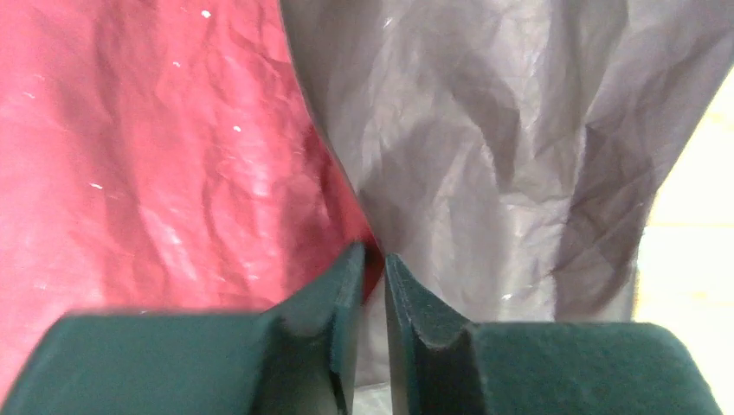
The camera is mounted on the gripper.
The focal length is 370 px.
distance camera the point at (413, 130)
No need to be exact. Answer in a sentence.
Seen from the camera, the point at (413, 130) lies at a depth of 152 mm.
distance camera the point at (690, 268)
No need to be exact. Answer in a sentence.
Seen from the camera, the point at (690, 268) lies at a depth of 214 mm.
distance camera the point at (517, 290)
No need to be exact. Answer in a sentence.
Seen from the camera, the point at (517, 290) lies at a depth of 172 mm.
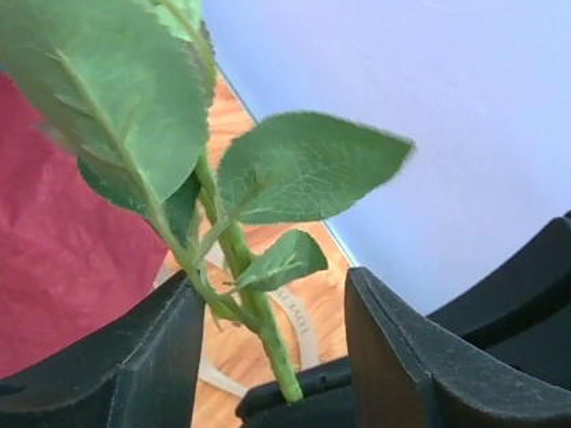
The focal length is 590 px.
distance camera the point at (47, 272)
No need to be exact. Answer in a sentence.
Seen from the camera, the point at (47, 272) lies at a depth of 429 mm.
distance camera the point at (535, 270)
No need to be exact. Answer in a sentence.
Seen from the camera, the point at (535, 270) lies at a depth of 182 mm.
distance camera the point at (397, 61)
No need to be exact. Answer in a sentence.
Seen from the camera, the point at (397, 61) lies at a depth of 726 mm.
